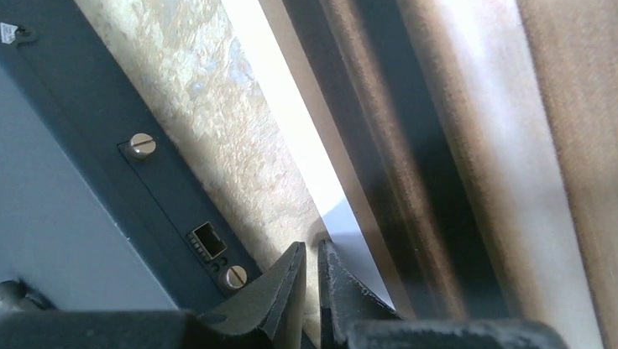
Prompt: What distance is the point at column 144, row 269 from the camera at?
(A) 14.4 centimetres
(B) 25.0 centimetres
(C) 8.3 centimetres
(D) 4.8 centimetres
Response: (A)

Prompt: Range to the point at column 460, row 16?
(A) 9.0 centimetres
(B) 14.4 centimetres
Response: (A)

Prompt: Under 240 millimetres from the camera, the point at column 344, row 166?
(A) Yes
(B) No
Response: (A)

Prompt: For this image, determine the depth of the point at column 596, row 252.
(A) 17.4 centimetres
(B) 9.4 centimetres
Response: (B)

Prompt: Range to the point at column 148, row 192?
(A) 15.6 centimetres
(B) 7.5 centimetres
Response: (A)

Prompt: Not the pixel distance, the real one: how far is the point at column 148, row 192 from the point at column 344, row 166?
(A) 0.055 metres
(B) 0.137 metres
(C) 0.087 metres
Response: (C)

